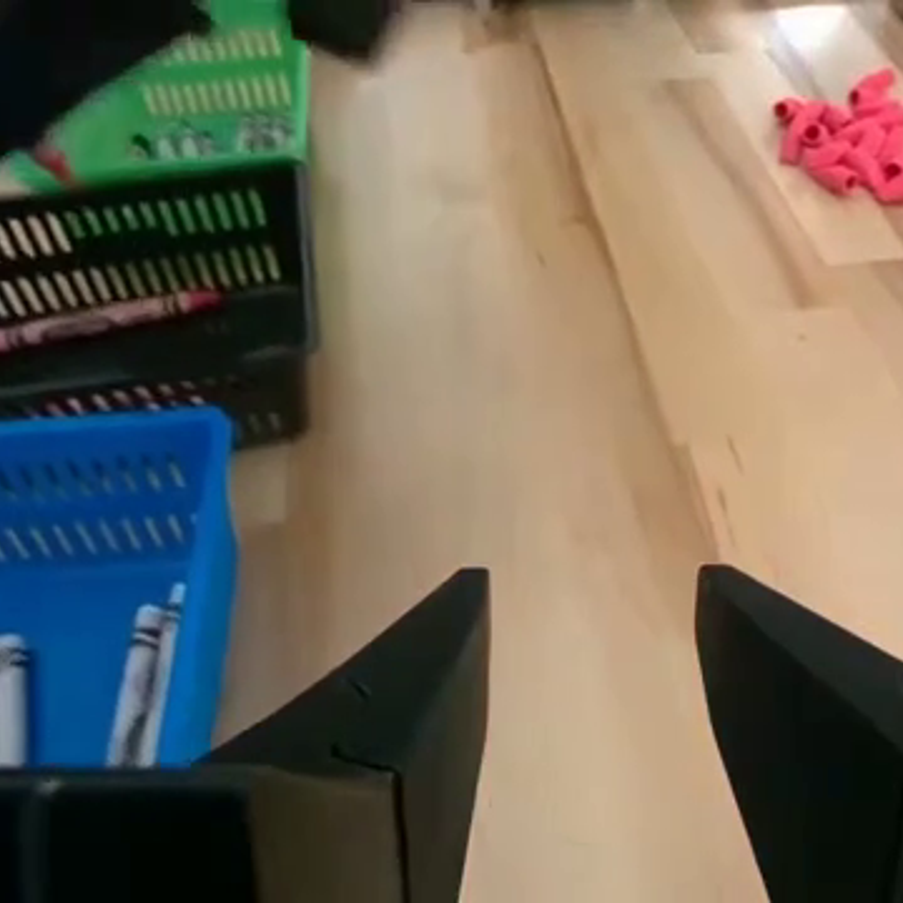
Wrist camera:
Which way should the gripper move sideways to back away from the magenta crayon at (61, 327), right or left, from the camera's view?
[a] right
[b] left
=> [a] right
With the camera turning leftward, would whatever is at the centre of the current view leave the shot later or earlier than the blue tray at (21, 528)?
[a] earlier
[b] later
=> [a] earlier
